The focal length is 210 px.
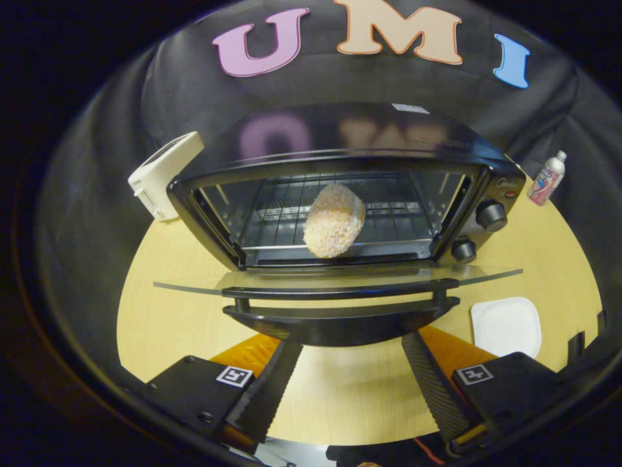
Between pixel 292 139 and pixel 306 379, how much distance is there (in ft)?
0.96

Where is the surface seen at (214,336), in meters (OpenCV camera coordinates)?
(-0.151, 0.164, 0.253)

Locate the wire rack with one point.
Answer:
(391, 216)

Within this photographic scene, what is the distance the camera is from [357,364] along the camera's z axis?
20.1 cm

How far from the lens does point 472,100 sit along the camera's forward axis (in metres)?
0.37

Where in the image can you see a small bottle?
[547, 179]

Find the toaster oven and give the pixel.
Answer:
(352, 188)

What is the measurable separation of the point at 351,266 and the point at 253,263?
132 mm

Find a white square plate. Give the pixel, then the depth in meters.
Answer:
(506,325), 0.168 meters

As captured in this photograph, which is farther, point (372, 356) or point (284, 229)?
point (284, 229)

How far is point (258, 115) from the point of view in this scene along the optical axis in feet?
0.87

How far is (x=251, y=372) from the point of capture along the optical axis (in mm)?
71

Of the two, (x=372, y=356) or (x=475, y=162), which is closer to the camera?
(x=475, y=162)

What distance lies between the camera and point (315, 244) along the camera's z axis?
0.20 metres

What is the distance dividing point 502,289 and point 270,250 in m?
0.36

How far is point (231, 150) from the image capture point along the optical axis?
6.95 inches

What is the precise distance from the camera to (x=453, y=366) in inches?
2.41

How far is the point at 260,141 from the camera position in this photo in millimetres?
180

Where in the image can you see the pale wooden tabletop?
[340, 402]

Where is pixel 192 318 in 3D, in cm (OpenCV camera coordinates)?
(-19.9, 14.8, 27.6)

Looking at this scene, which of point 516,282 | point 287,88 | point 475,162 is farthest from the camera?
point 287,88

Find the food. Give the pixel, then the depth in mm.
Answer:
(334, 220), 199 mm

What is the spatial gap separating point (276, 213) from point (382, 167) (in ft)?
0.67
